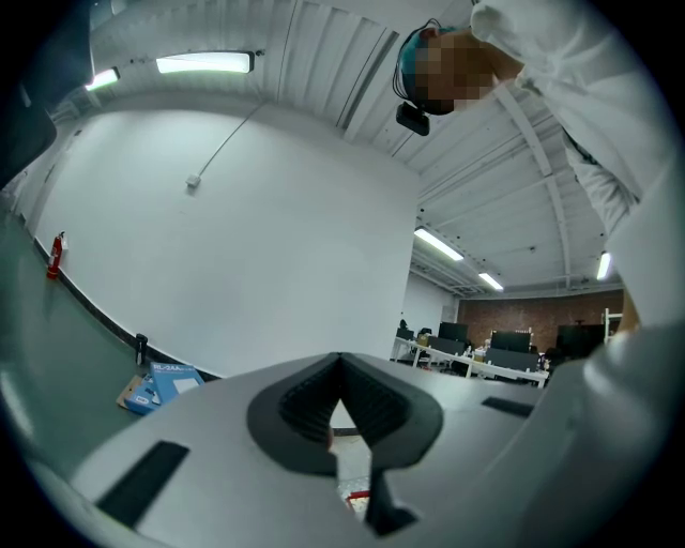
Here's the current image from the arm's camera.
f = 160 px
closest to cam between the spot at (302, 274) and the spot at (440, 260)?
The spot at (302, 274).

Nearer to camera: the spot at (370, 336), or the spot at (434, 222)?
The spot at (370, 336).

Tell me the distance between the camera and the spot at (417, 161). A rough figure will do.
1.5 m.

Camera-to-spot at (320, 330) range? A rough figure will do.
1.1 m.

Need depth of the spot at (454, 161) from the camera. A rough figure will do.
1.3 m.

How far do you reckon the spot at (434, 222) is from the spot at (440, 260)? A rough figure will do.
1.5 m.

